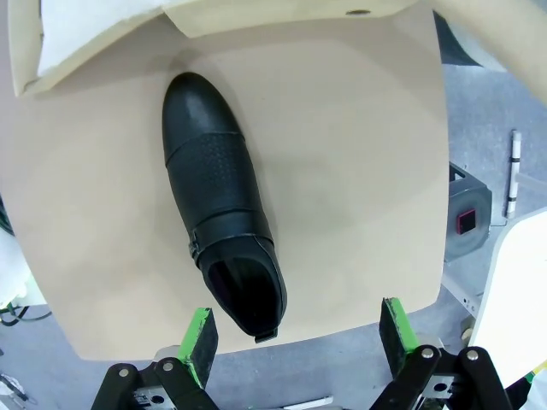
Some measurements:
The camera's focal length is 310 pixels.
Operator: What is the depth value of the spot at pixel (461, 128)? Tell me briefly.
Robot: Close to 1.22 m.
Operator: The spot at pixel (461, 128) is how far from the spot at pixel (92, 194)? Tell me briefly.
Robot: Roughly 1.46 m in a straight line.
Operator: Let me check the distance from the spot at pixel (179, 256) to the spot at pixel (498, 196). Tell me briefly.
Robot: About 1.68 m, straight-line.
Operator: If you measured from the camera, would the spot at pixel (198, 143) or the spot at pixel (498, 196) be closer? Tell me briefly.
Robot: Should be the spot at pixel (198, 143).
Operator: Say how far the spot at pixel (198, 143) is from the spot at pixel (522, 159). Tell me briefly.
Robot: Around 1.80 m.
